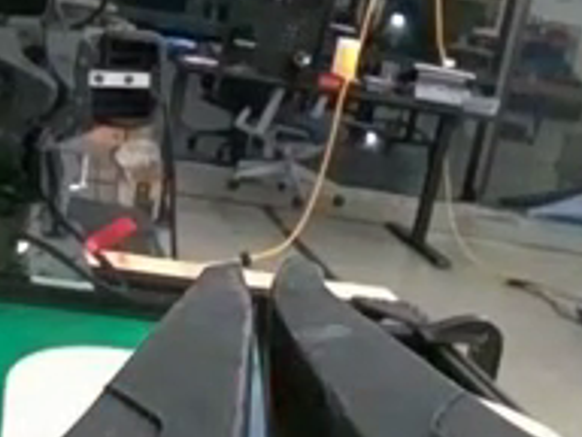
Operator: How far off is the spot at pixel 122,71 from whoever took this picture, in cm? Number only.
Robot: 63.4
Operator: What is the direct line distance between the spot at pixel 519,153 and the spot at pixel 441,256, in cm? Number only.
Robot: 107.3
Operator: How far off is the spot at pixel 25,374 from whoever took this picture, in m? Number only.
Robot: 0.569
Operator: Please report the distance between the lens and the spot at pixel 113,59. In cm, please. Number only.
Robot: 63.1
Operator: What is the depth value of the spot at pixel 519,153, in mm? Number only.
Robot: 5343
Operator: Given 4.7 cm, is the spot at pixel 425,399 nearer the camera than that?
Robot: no
